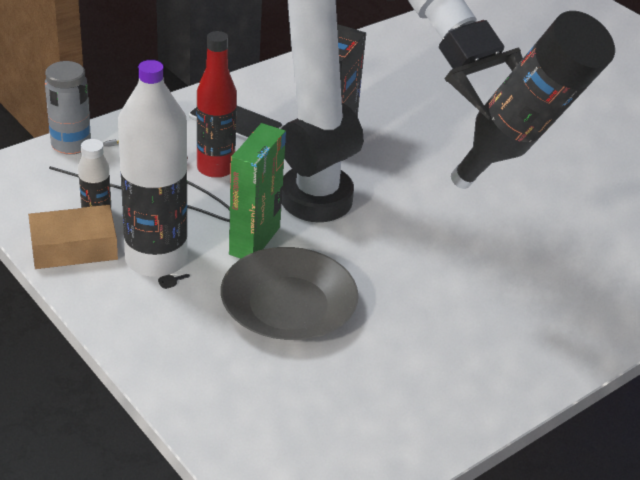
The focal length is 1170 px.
* **real distance the point at (216, 373) to the bottle seen at (94, 175):** 36 centimetres
* **real distance the box seen at (72, 236) to the plate seen at (289, 293):** 31 centimetres
* **real distance the point at (572, 66) to the point at (354, 41):** 60 centimetres
* **real distance the point at (64, 95) to the point at (355, 17):** 229 centimetres
* **real distance the point at (530, 250) to the point at (97, 233):** 63 centimetres
* **the plate seen at (289, 293) depth value:** 160 centimetres
